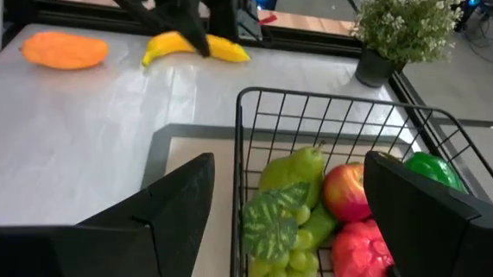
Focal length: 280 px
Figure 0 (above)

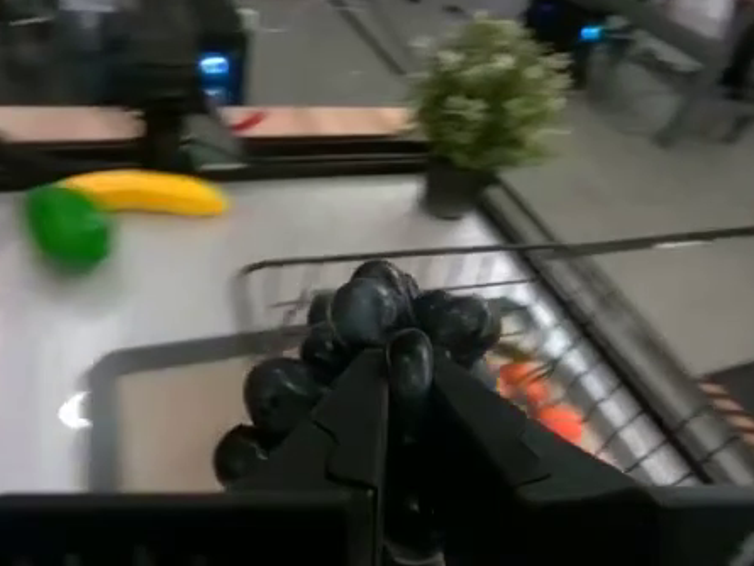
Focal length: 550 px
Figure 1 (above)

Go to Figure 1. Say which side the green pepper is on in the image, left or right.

left

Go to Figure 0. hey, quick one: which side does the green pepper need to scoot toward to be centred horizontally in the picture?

left

